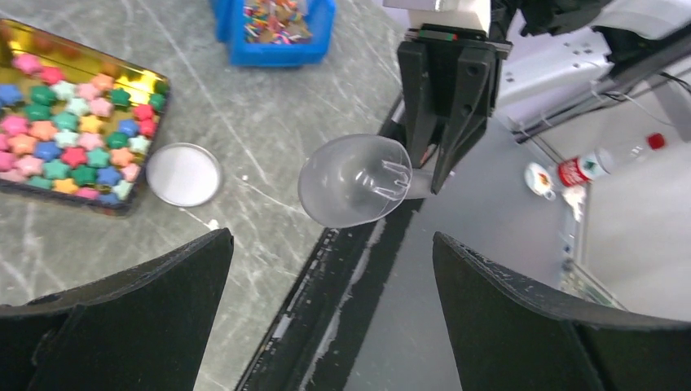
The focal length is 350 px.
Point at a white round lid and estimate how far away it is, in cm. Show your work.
Position in the image: (183, 169)
Edge pixels: (183, 142), (183, 206)
Apparent size = 206 − 142 = 64 px
Actual size ≈ 8.5 cm
Depth = focal length × actual size / apparent size = 350 × 8.5 / 64 = 46.5 cm
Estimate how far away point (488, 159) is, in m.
0.76
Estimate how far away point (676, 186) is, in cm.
93.2
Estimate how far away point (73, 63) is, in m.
0.40
